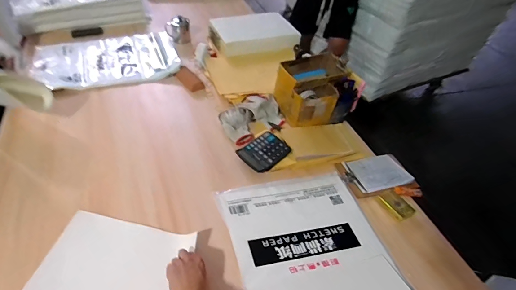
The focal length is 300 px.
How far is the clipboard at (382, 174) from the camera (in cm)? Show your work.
Edge pixels: (344, 181), (405, 169)
Real size ≈ 19.3 cm
Size in the image = sqrt((405 - 344)^2 + (181 - 169)^2) = 62 px
Distance = focal length * real size / size in the image = 300 * 19.3 / 62 = 93.4 cm
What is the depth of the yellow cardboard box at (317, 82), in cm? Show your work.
Edge pixels: (276, 76), (349, 76)
Real size ≈ 26.4 cm
Size in the image = 349 - 276 = 73 px
Distance = focal length * real size / size in the image = 300 * 26.4 / 73 = 108.5 cm
